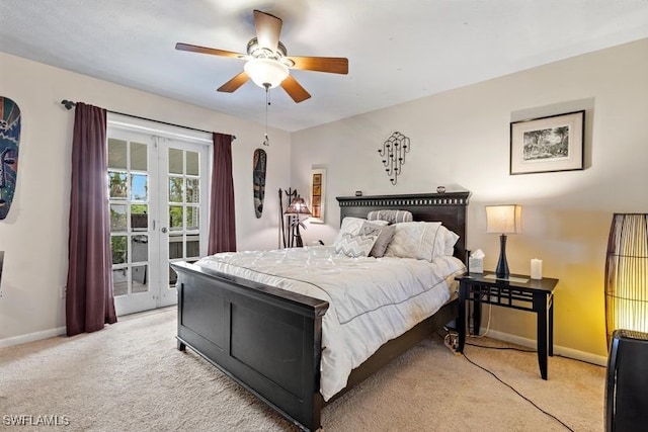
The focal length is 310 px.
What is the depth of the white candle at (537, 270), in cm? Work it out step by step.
Edge pixels: (536, 258), (536, 279)
True size: about 18.6 cm
Size in pixels = 279 - 258 = 21 px
Depth = focal length * true size / size in pixels = 310 * 18.6 / 21 = 274.6 cm
